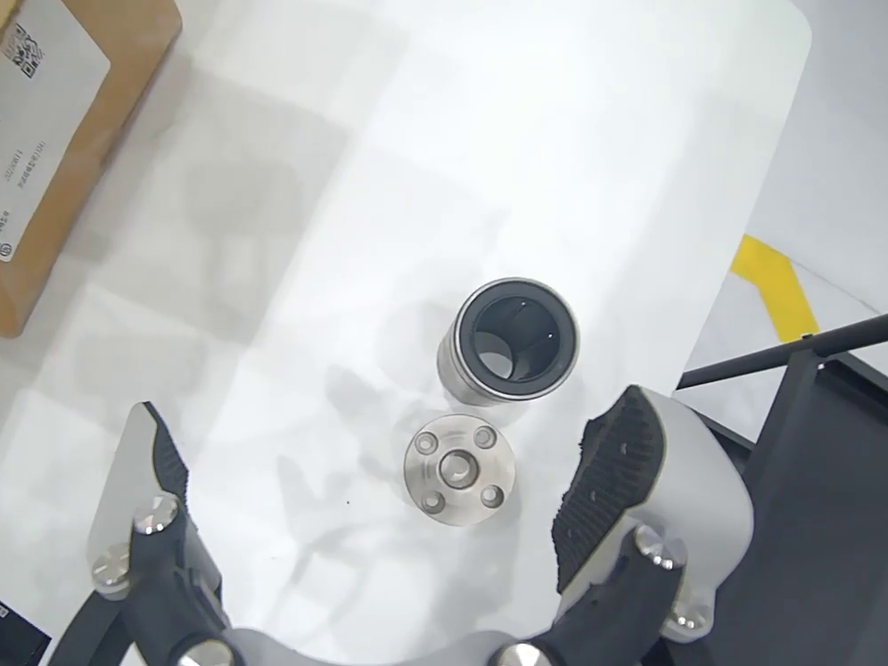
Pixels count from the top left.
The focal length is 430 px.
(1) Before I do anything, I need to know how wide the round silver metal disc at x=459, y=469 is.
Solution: Roughly 57mm
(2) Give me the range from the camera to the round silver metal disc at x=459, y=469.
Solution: Roughly 226mm
